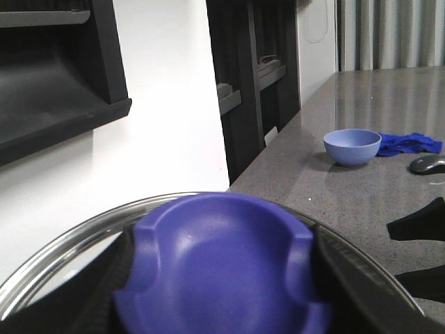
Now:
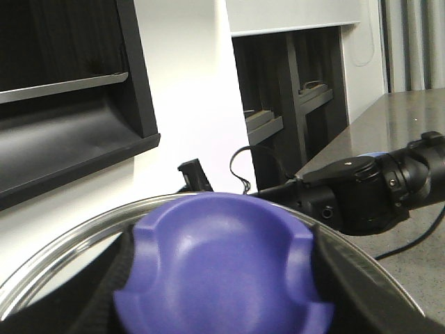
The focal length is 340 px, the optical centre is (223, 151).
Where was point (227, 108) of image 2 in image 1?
[199, 75]
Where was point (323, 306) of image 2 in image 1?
on the gripper
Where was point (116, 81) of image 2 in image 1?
[73, 21]
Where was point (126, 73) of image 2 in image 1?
[88, 12]
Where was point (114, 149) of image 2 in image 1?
[71, 118]
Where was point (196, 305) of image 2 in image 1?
moved
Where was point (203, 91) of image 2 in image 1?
[174, 52]
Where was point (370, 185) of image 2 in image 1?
out of view
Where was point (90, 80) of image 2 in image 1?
[37, 15]
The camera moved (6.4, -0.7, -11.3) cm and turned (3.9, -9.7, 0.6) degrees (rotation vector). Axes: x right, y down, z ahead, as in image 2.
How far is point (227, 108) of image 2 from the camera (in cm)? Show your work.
Same point in image 1: (199, 75)
Lens distortion: small
With the camera's turn undone = (199, 75) rotated by (-3.9, 9.7, -0.6) degrees = (256, 99)
Parallax in x = 256 - 227 = 29 px
Pixels from centre = 256 - 223 = 33 px
Depth = (focal length * move right - pixels from centre * move ahead) / parallax = (340 * 6.4 - 33 * (-11.3)) / 29 = (2176 - (-372.9)) / 29 = 2548.9 / 29 = 87.9 cm
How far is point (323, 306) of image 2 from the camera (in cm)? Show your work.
Same point in image 1: it moves with the camera, so can't triangulate
Depth by eye ≈ 8.0 cm
